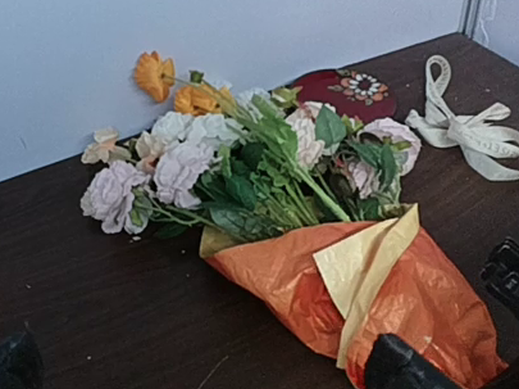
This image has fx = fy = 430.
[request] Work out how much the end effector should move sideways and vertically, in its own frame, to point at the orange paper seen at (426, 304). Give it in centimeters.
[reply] Right: 17.3 centimeters / down: 14.8 centimeters
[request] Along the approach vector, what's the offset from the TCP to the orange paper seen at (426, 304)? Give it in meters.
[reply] 0.147 meters
